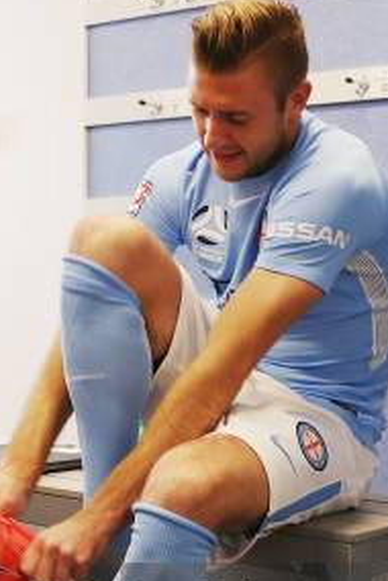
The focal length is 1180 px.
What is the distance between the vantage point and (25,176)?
3886mm

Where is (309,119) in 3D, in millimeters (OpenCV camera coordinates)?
(158, -233, 1654)

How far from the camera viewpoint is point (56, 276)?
12.4ft

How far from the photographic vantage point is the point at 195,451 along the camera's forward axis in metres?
1.34

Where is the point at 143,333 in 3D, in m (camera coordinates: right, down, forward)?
(-0.06, 0.05, 1.45)

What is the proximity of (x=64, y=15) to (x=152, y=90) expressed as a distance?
48 cm

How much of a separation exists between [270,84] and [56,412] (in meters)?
0.51

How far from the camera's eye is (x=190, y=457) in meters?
1.33

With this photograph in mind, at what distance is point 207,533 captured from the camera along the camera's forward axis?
4.26 ft

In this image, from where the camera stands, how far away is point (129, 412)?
1.47m

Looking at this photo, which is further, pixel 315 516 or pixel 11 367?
pixel 11 367

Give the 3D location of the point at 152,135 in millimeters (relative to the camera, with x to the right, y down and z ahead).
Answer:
(-120, -444, 3485)

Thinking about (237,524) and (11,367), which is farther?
(11,367)

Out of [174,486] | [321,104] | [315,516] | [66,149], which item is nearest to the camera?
[174,486]

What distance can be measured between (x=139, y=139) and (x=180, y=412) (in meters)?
2.22

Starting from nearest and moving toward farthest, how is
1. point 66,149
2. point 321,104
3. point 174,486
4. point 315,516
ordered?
point 174,486
point 315,516
point 321,104
point 66,149

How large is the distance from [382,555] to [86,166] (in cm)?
237

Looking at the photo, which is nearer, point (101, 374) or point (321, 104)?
point (101, 374)

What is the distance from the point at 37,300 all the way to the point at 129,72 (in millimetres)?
795

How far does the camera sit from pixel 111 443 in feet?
4.84

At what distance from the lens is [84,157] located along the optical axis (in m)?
3.68

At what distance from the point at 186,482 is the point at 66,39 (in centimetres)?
267

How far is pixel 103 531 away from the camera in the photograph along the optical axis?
1.33 m
